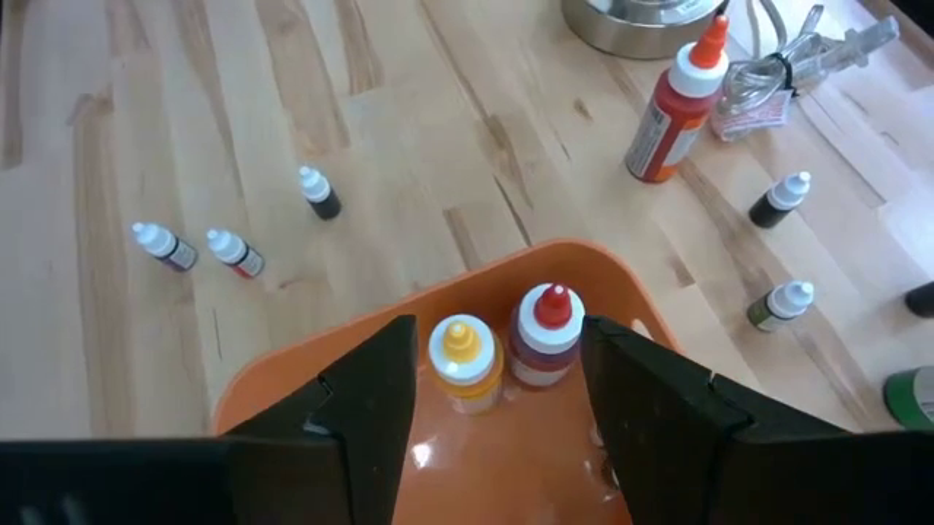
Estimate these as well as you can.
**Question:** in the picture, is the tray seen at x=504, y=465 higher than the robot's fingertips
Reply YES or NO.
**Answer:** NO.

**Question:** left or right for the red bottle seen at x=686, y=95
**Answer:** Right, that's it.

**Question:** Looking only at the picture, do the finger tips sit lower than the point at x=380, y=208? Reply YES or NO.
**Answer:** YES.

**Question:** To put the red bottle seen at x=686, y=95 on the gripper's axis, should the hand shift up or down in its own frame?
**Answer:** Move the gripper up.

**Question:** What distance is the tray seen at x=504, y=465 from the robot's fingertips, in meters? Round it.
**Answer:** Close to 0.18m.

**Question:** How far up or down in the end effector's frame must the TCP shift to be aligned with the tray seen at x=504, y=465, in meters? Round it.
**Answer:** The gripper should go 0.14m down.

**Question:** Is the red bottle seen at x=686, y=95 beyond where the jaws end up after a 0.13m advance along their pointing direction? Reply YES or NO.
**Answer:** YES

